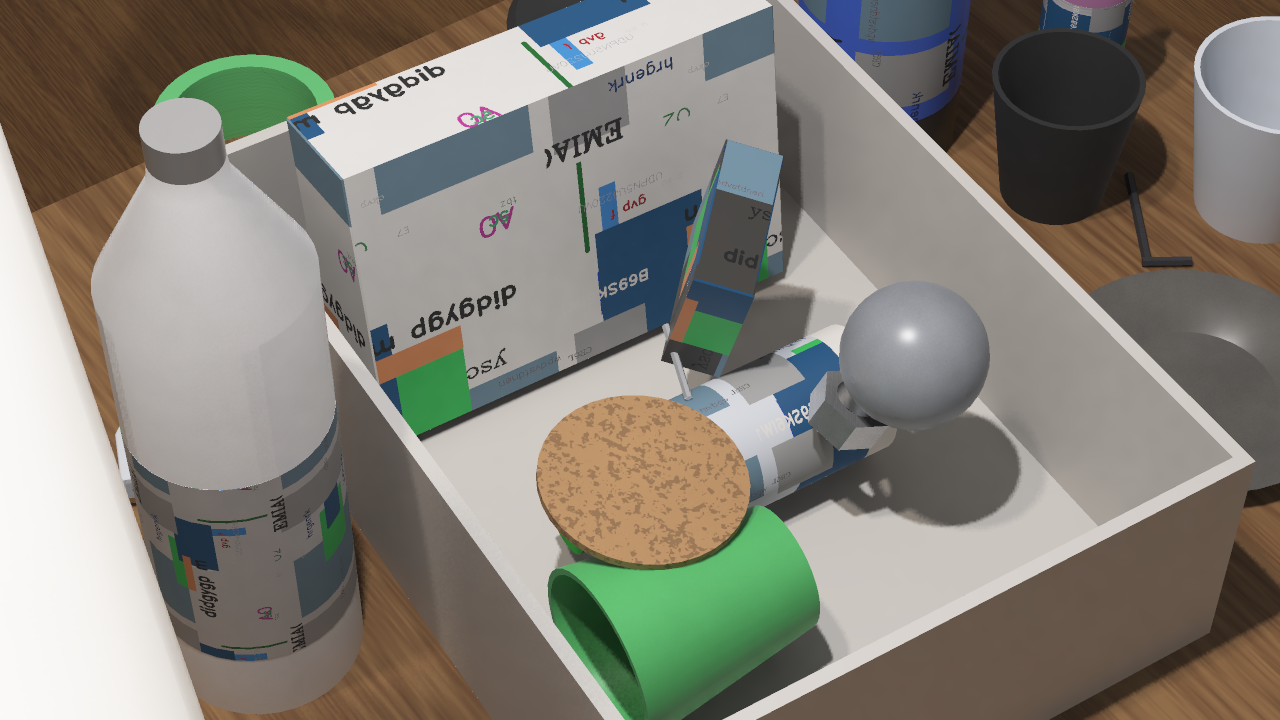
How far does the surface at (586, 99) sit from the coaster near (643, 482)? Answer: about 0.18 m
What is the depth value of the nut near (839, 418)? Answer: about 1.19 m
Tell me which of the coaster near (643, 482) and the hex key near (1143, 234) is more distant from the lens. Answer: the hex key
